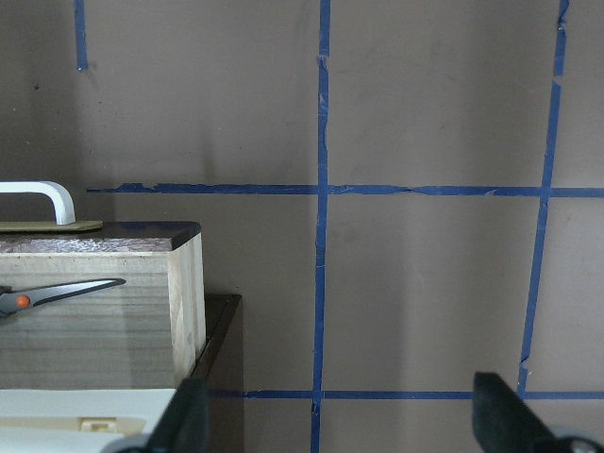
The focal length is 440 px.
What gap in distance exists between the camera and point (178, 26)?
436 mm

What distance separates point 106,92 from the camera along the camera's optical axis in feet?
1.469

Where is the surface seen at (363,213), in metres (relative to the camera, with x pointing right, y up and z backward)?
(0.064, 0.014, -0.472)

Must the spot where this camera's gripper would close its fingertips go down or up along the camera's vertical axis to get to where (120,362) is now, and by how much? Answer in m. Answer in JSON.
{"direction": "down", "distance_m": 0.057}

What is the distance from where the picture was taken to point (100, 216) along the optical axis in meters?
0.471

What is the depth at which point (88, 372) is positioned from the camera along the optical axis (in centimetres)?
36.8

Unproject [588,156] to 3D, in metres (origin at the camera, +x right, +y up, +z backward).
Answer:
(0.300, 0.074, -0.461)

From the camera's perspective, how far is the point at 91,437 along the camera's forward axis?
250 millimetres

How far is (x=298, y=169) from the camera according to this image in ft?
1.518

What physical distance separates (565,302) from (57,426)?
0.499 m

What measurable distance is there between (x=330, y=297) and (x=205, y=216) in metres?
0.164

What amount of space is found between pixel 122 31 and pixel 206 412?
41.4 centimetres

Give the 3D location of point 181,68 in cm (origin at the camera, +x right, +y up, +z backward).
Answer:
(-12.4, 16.0, -44.3)

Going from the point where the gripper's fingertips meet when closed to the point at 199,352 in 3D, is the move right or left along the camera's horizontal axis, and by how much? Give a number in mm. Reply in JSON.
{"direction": "left", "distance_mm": 94}

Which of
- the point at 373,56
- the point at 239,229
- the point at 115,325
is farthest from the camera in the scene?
the point at 239,229

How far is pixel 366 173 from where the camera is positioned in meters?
0.464

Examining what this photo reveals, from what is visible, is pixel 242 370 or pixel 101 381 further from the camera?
pixel 242 370

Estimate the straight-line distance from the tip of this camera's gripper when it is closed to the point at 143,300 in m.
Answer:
0.246

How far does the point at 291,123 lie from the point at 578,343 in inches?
16.18

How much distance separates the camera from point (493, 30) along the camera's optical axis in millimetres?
438

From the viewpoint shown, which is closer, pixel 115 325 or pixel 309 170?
pixel 115 325

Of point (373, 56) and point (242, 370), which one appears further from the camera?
point (242, 370)

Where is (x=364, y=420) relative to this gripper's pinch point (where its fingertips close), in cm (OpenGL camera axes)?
(6.0, -17.1, -35.8)

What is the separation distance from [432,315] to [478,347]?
6.8 cm

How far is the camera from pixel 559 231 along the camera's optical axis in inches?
18.75

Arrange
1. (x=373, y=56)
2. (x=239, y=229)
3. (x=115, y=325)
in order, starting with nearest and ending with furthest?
(x=115, y=325), (x=373, y=56), (x=239, y=229)

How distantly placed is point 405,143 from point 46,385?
0.401 meters
